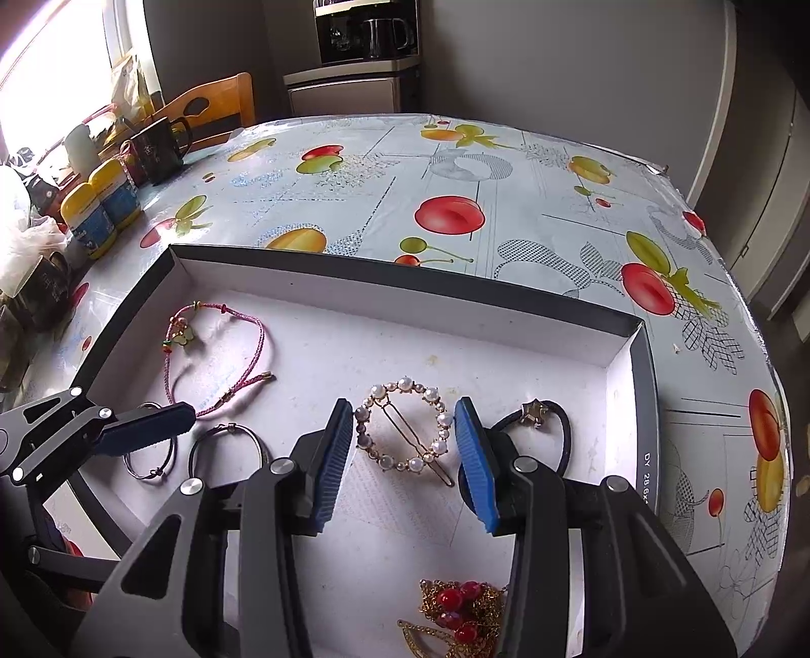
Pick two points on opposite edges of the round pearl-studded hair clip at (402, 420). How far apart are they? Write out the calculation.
Actual span ~ 4.0 cm
Edges: (402, 377), (404, 471)
Apparent span = sqrt((404 - 402)**2 + (471 - 377)**2) = 94 px
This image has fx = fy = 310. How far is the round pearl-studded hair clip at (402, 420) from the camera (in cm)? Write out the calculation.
Depth = focal length * actual span / apparent span = 310 * 4.0 / 94 = 13.2 cm
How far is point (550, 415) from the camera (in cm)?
12.9
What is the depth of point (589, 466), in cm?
11.3
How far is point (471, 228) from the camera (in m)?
0.22
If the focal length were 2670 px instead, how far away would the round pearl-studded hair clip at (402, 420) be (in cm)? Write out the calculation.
Depth = focal length * actual span / apparent span = 2670 * 4.0 / 94 = 113.6 cm
